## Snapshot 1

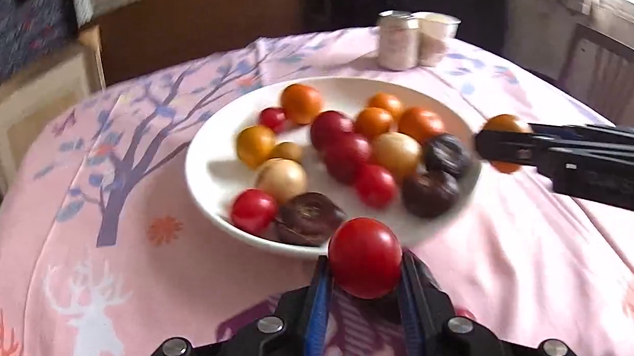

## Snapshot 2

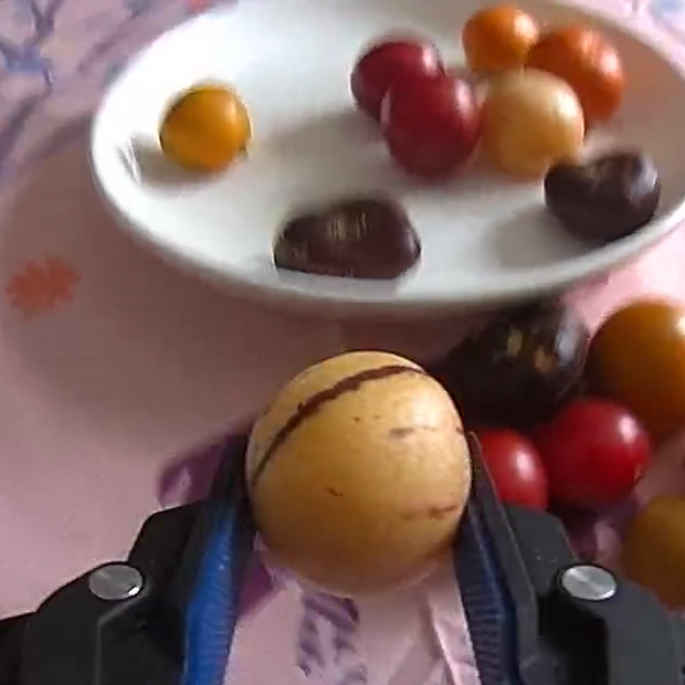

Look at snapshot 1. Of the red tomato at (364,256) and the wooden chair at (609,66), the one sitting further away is the wooden chair.
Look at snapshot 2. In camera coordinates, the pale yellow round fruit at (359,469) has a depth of 0.092 m.
